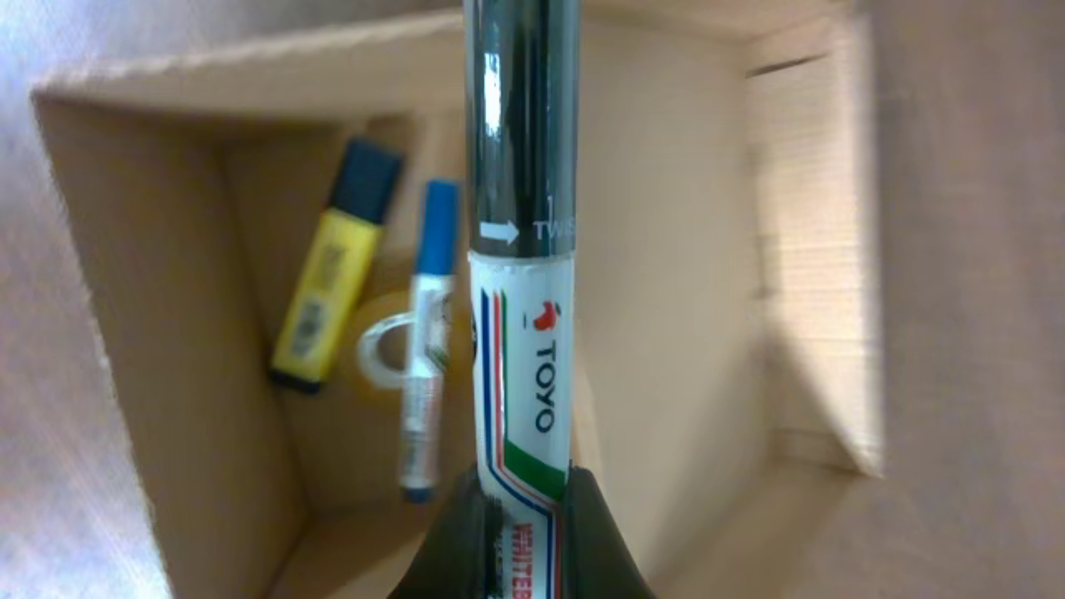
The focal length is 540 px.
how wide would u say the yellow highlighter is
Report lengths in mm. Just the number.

26

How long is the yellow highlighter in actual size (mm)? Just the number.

116

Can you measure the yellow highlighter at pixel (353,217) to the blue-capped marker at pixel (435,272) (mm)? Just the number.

43

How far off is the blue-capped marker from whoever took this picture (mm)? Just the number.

240

